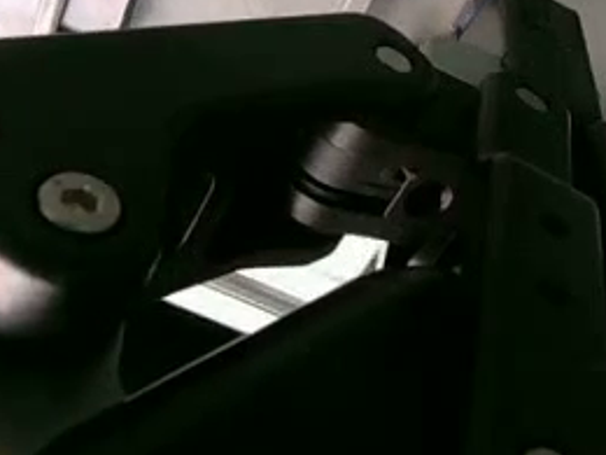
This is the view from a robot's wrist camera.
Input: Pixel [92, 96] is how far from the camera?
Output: ~9 centimeters.
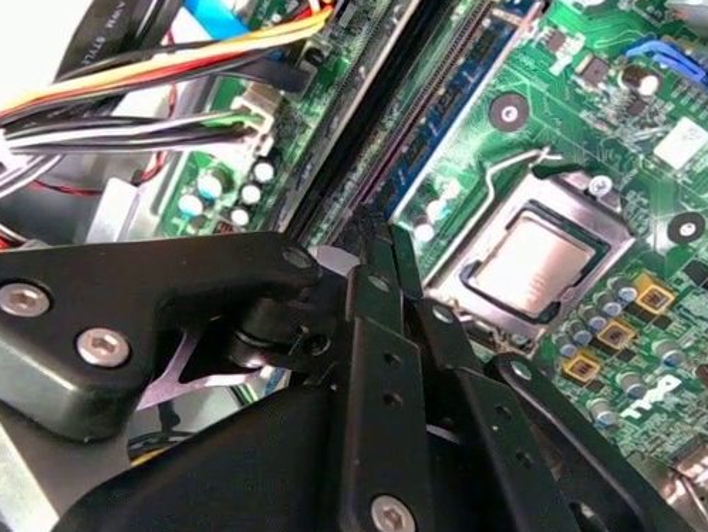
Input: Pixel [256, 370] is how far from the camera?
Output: ~12 centimeters.
